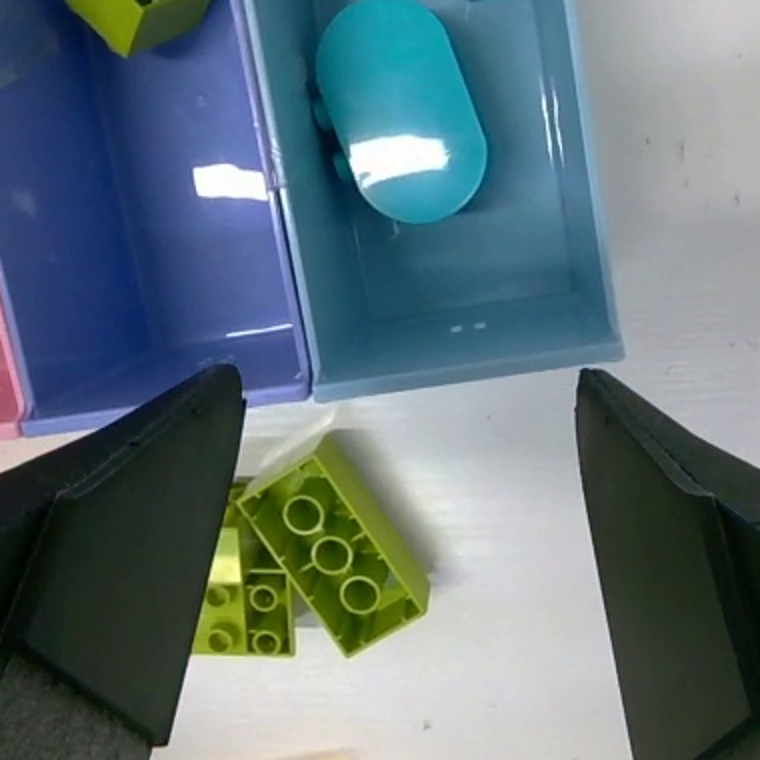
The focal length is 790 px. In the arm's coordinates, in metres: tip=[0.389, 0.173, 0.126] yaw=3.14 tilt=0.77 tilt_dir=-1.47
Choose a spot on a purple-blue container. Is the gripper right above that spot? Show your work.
Purple-blue container: pixel (131, 213)
Where the gripper would land: (434, 340)
Gap right in the image ≈ -0.105 m
Gap up in the image ≈ 0.032 m
Image right, in the arm's axes = (cos(yaw), sin(yaw)) = (cos(3.14), sin(3.14)) = (-1.000, 0.002)
Image up, in the arm's axes = (-sin(yaw), cos(yaw)) = (-0.002, -1.000)
Move = gap right × image right + gap up × image up = -0.105 × (-1.000, 0.002) + 0.032 × (-0.002, -1.000) = (0.105, -0.032) m
Target = tip + move = (0.389, 0.173) + (0.105, -0.032) = (0.494, 0.141) m
Distance to move = √(0.105² + (-0.032)²) = 0.110 m
Lined up (within 0.02 m)? 0.110 ≥ 0.02, so no
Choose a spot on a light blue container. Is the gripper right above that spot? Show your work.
Light blue container: pixel (495, 291)
Where the gripper would land: (434, 340)
Gap right in the image ≈ 0.013 m
Gap up in the image ≈ 0.007 m
Image right, in the arm's axes = (cos(yaw), sin(yaw)) = (cos(3.14), sin(3.14)) = (-1.000, 0.002)
Image up, in the arm's axes = (-sin(yaw), cos(yaw)) = (-0.002, -1.000)
Move = gap right × image right + gap up × image up = 0.013 × (-1.000, 0.002) + 0.007 × (-0.002, -1.000) = (-0.013, -0.007) m
Target = tip + move = (0.389, 0.173) + (-0.013, -0.007) = (0.376, 0.166) m
Distance to move = √((-0.013)² + (-0.007)²) = 0.015 m
Lined up (within 0.02 m)? 0.015 < 0.02, so yes
